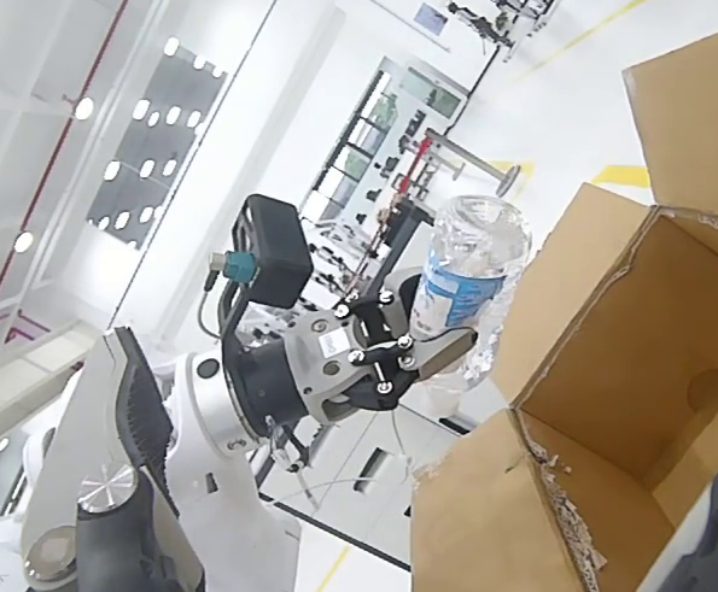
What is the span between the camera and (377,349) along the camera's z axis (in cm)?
38.4

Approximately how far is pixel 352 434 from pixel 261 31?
4.934 meters

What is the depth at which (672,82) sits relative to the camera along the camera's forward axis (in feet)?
1.260

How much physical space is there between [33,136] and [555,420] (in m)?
5.413

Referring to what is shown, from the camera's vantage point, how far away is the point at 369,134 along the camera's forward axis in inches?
206.33

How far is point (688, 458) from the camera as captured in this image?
1.717ft

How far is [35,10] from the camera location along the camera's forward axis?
13.792ft

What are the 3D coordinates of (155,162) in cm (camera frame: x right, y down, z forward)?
(-197.1, -120.9, 566.3)

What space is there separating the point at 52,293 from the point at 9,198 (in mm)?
1250

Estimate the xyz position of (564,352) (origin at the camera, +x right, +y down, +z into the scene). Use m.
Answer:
(0.184, 0.059, 0.524)

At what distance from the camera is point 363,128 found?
5263 millimetres

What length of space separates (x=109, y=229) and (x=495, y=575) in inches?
238.82

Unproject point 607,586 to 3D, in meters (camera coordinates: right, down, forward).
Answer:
(0.143, 0.172, 0.335)

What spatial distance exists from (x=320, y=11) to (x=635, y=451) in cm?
535.8

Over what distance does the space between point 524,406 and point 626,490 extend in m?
0.112

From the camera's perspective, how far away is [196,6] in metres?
5.329

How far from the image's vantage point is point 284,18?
520.6cm

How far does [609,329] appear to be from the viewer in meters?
0.517
